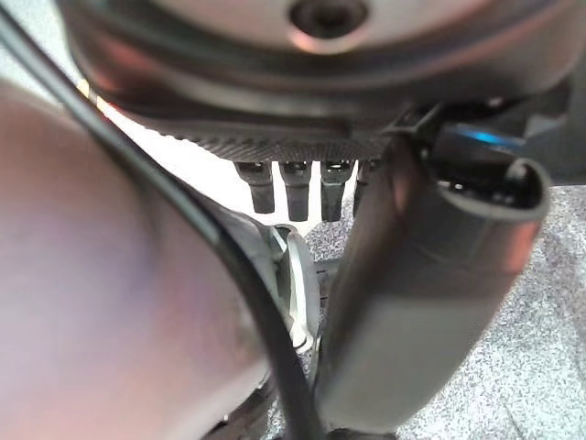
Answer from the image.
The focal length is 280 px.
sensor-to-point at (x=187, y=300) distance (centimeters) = 7
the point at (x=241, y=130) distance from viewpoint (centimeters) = 7
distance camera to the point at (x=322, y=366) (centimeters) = 9
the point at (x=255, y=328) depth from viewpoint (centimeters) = 8
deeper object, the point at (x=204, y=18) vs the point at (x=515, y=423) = point at (x=515, y=423)
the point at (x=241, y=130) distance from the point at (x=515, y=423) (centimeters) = 55
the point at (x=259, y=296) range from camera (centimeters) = 8
